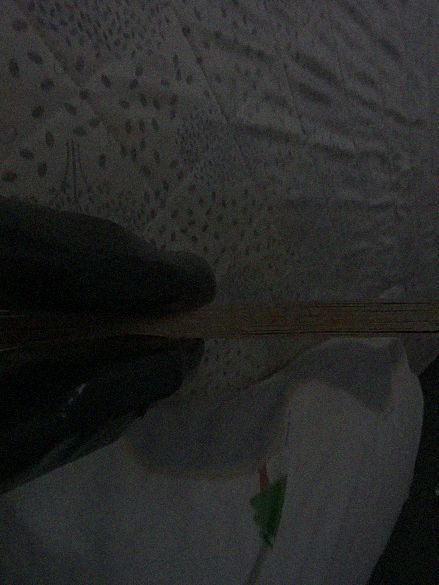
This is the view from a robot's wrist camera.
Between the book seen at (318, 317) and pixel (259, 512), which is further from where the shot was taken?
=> pixel (259, 512)
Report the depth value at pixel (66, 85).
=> 23.3 cm
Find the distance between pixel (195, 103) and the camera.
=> 30.6 cm
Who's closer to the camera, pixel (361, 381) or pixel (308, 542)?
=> pixel (308, 542)
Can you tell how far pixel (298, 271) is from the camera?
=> 49.0 cm
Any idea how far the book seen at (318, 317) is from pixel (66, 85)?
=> 22.9 cm
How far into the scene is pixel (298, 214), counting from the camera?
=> 45.6 cm
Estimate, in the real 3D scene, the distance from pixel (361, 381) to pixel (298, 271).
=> 15.7 cm
